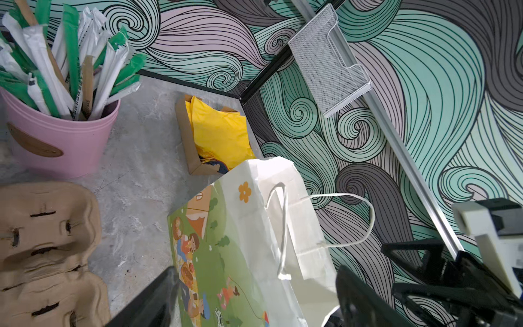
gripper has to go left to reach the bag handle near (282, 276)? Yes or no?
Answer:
no
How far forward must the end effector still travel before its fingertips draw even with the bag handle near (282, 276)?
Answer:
about 0.063 meters
